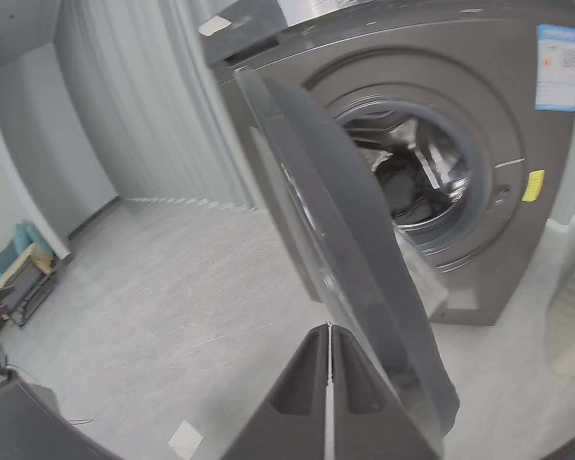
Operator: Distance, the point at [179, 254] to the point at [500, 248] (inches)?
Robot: 61 in
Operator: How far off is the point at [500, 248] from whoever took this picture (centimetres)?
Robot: 31 cm
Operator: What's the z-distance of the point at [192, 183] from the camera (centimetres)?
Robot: 176 cm
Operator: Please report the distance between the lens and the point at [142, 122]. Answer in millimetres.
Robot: 1603 mm
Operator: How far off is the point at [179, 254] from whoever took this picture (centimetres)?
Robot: 140 cm
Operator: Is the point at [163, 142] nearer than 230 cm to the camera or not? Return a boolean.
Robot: true
